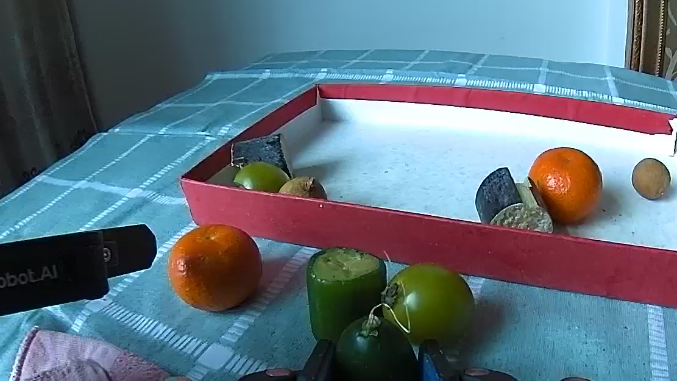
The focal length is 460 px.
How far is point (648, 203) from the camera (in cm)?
25.5
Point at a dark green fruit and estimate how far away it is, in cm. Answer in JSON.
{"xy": [375, 363], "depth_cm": 12.2}
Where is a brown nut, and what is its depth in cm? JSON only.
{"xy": [649, 178], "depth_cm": 24.8}
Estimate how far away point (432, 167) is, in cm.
30.7
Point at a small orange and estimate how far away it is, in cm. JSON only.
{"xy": [216, 263], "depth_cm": 19.4}
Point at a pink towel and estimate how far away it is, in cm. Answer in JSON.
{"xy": [64, 379], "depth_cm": 15.7}
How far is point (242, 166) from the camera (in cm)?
28.0
